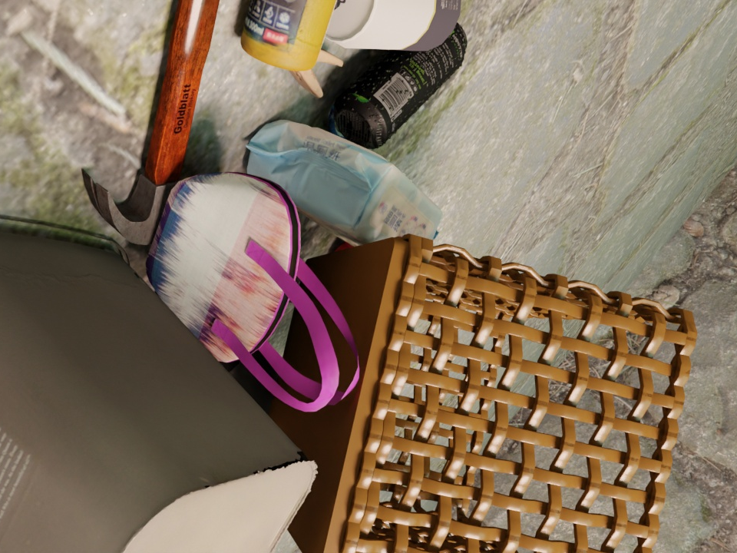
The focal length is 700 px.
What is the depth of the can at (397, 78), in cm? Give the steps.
Opposite edges: (343, 137), (459, 23)
Real span: about 13.5 cm
Span in pixels = sqrt((459 - 343)^2 + (137 - 23)^2) = 163 px
Distance from the camera = focal length * real span / span in pixels = 700 * 13.5 / 163 = 58.0 cm
